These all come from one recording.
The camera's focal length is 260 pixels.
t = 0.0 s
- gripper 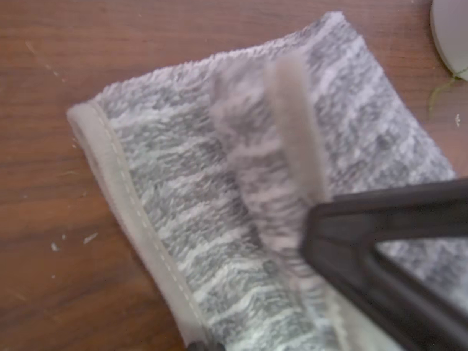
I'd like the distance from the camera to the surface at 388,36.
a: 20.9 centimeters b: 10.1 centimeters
a

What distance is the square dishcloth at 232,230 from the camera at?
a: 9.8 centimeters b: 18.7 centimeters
a

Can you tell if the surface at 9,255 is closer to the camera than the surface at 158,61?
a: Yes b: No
a

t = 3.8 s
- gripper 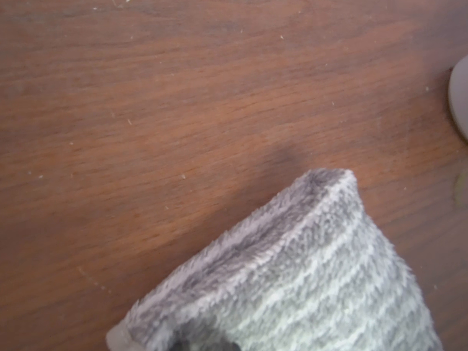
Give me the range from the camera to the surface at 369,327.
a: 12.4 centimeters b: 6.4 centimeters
a

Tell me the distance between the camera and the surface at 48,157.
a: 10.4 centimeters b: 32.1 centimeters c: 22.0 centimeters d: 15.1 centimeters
a

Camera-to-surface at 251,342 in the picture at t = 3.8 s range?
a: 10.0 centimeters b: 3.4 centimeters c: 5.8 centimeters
a

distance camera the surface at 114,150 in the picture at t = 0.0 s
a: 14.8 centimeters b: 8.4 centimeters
b

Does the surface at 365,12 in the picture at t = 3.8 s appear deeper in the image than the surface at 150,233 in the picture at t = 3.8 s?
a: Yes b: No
a

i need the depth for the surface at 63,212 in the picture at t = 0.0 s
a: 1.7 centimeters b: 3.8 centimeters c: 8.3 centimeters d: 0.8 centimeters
c

